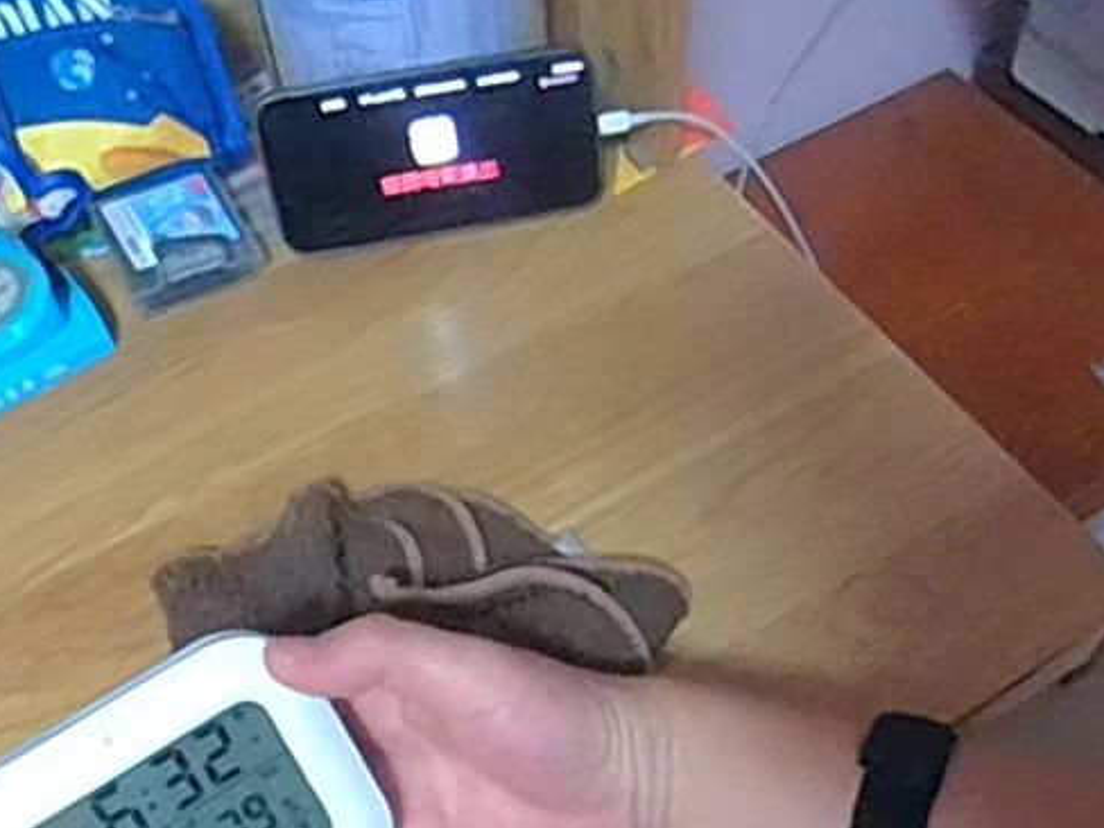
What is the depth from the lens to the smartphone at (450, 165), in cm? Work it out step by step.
Edge pixels: (266, 180), (599, 125)
Real span parallel to the image plane ≈ 15.0 cm
Apparent span = √((599 − 266)² + (180 − 125)²) = 338 px
Focal length ≈ 1300 px
Depth = focal length × real span ÷ apparent span = 1300 × 15.0 ÷ 338 = 57.7 cm
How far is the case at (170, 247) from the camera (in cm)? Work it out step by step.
Edge pixels: (116, 261), (240, 209)
Real span parallel to the image plane ≈ 6.0 cm
Apparent span = √((240 − 116)² + (261 − 209)²) = 134 px
Depth = focal length × real span ÷ apparent span = 1300 × 6.0 ÷ 134 = 58.2 cm
